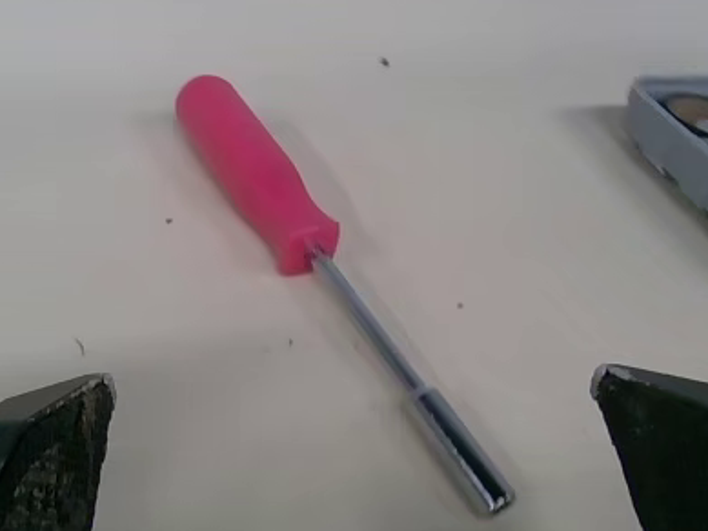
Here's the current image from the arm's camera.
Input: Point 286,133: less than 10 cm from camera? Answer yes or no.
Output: No.
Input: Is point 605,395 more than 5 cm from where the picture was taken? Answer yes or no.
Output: Yes.
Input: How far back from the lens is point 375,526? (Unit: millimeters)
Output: 141 mm.
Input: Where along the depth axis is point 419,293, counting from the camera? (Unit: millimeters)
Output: 197 mm.
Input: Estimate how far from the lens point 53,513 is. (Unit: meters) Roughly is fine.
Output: 0.07 m.
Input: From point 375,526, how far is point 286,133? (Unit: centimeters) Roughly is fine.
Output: 14 cm.
